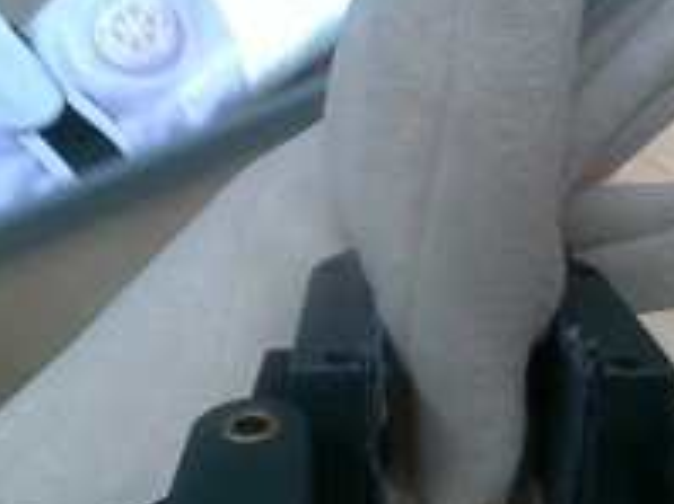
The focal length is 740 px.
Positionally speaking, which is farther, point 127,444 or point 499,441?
point 127,444

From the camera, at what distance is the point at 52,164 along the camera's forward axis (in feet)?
0.790

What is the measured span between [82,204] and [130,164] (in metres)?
0.016

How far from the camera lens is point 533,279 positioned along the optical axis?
3.25 inches

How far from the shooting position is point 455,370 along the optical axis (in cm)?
8.4

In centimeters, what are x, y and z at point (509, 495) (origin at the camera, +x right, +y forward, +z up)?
(2.3, 9.5, -3.2)

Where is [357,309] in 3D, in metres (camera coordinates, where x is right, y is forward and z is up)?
(0.003, 0.088, -0.007)

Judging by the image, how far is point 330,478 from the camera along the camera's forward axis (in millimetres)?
76

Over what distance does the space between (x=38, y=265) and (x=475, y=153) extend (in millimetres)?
156

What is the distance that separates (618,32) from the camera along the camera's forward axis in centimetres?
9.7

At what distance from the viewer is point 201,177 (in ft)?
0.674

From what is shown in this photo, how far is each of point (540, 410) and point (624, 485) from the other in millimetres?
16

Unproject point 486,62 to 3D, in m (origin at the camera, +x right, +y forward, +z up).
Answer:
(0.016, 0.079, 0.020)

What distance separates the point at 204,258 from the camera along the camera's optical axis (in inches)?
4.94

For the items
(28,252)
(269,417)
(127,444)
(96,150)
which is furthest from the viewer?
(96,150)

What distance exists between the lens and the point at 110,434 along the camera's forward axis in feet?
0.358

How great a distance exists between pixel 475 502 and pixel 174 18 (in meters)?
0.224

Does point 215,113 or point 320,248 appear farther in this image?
point 215,113

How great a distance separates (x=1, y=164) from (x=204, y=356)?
16.4 centimetres

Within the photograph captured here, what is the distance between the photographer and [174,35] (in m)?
0.265

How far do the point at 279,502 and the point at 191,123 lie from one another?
20.5 cm

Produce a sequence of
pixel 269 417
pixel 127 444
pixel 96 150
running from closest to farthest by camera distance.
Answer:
pixel 269 417 < pixel 127 444 < pixel 96 150
